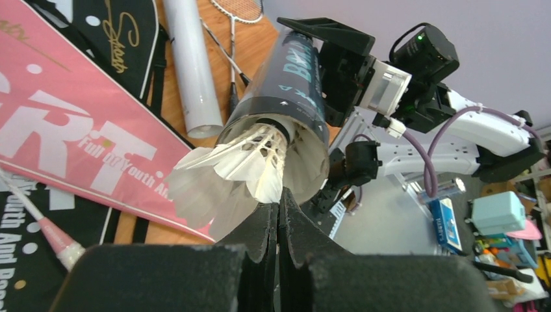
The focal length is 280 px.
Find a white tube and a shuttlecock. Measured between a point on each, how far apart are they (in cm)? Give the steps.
White tube: at (193, 75), depth ≈ 50.2 cm
Shuttlecock: at (224, 178), depth ≈ 13.0 cm
Offset across the image ≈ 20.5 cm
Depth offset = 50.2 - 13.0 = 37.2 cm
Straight-line distance = √(offset across the image² + depth offset²) = √(20.5² + 37.2²) = 42.5 cm
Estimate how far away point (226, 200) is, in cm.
13.8
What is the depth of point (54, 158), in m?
0.36
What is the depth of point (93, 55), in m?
0.45
